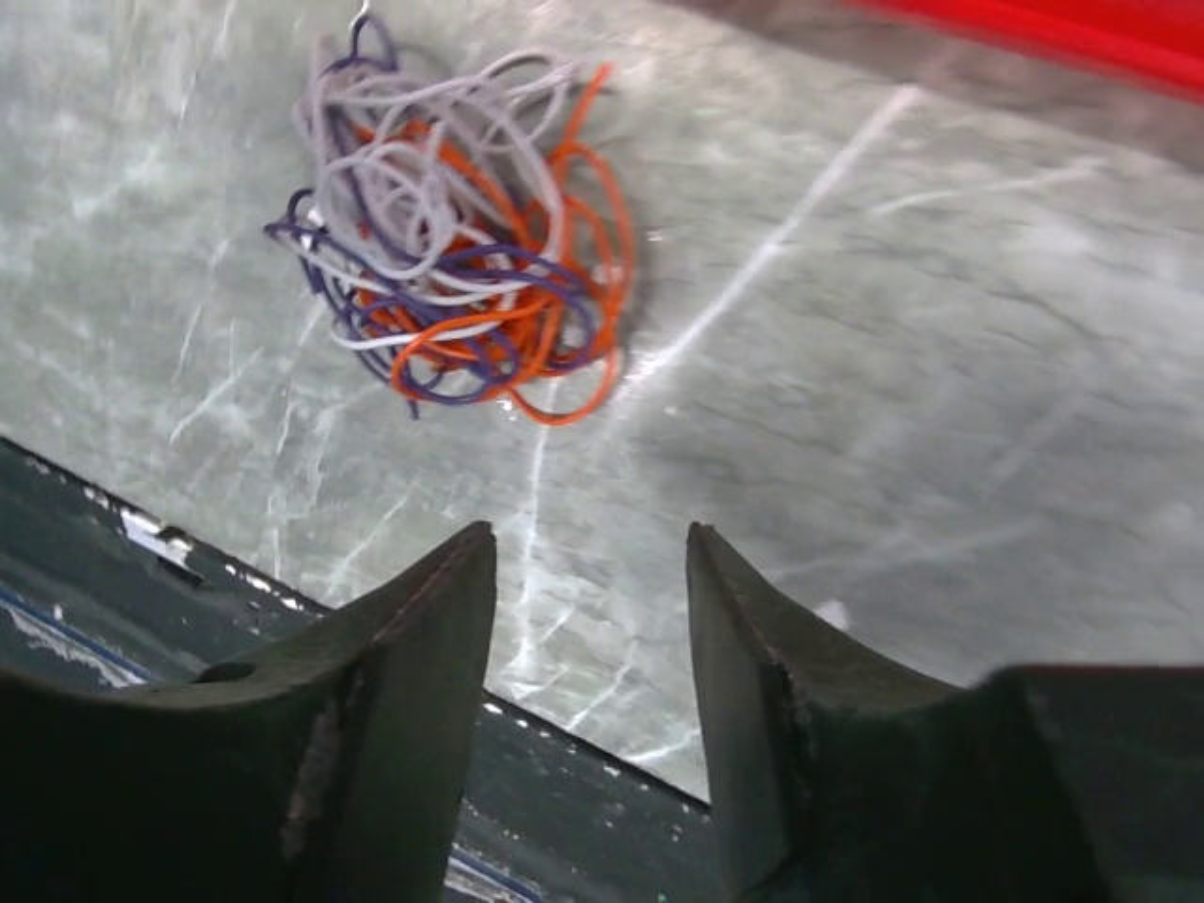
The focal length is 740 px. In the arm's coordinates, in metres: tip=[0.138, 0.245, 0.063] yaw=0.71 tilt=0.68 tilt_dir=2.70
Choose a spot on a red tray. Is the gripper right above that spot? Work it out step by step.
Red tray: pixel (1152, 38)
Spot straight below the gripper: (660, 468)
Error right in the image ≈ 0.089 m
Error up in the image ≈ 0.090 m
Image right, in the arm's axes = (cos(yaw), sin(yaw)) = (cos(0.71), sin(0.71)) = (0.758, 0.652)
Image up, in the arm's axes = (-sin(yaw), cos(yaw)) = (-0.652, 0.758)
Move = error right * image right + error up * image up = 0.089 * (0.758, 0.652) + 0.090 * (-0.652, 0.758) = (0.009, 0.126) m
Goal = tip + move = (0.138, 0.245) + (0.009, 0.126) = (0.147, 0.371) m
Distance to move = sqrt(0.009^2 + 0.126^2) = 0.126 m
Lined up (within 0.02 m)? 0.126 >= 0.02, so no
